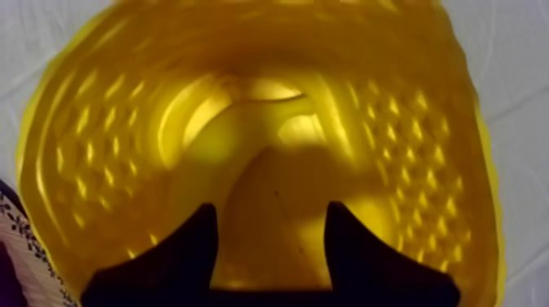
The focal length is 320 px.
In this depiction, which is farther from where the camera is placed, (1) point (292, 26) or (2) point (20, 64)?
(2) point (20, 64)

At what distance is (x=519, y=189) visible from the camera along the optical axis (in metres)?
0.231

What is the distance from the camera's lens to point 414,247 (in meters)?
0.188

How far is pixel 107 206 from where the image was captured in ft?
0.482

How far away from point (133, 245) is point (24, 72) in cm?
18.1

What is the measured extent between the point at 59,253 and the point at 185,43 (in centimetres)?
11.5

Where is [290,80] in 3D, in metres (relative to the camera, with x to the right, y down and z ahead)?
(0.004, -0.046, 0.195)

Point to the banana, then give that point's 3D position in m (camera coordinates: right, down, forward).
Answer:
[220,145], at (-0.041, -0.006, 0.204)

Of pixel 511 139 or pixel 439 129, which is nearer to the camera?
pixel 439 129

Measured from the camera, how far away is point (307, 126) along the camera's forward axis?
0.674 feet

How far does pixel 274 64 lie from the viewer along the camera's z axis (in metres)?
0.188

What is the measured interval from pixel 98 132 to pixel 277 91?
0.111 m

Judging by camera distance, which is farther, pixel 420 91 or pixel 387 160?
pixel 387 160

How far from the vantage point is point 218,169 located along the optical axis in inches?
8.14

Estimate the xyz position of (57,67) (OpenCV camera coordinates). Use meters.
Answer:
(-0.086, -0.033, 0.095)

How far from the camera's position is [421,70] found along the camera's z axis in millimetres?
128

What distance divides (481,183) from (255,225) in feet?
0.481

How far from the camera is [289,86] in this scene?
19.7 centimetres
